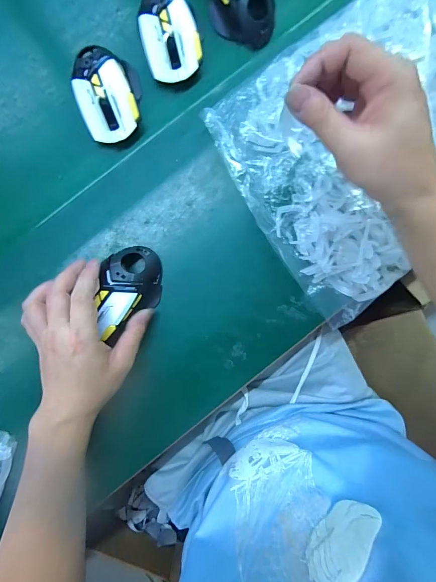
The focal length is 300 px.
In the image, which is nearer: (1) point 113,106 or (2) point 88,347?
(2) point 88,347

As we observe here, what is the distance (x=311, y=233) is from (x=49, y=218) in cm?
31.1

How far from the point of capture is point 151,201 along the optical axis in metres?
0.36

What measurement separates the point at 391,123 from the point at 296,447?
0.32 meters

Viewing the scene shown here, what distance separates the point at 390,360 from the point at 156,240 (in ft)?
1.41

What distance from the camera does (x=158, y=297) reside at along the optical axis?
362 mm

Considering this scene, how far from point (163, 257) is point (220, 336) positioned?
0.12 metres

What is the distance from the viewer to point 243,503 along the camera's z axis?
0.32 m

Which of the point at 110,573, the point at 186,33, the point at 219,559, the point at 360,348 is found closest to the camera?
the point at 219,559

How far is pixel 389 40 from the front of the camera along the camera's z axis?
1.095 ft

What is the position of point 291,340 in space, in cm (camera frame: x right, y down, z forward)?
(8.9, 6.0, 36.7)

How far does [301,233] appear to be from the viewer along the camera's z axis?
1.159 feet

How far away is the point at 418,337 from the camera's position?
47.6 cm

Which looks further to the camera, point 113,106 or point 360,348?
point 360,348

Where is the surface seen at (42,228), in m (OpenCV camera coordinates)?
(-0.213, -0.076, 0.366)

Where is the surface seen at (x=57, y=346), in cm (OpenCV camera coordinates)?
(-15.7, 5.4, 29.5)

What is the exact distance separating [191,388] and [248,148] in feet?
0.95

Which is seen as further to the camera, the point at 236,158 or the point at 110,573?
the point at 110,573

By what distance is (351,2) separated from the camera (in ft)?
1.14

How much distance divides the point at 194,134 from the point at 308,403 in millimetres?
366

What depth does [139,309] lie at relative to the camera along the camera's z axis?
0.34 metres

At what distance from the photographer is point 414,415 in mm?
502

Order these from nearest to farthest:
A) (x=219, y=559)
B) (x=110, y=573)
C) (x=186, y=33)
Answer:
(x=219, y=559), (x=186, y=33), (x=110, y=573)
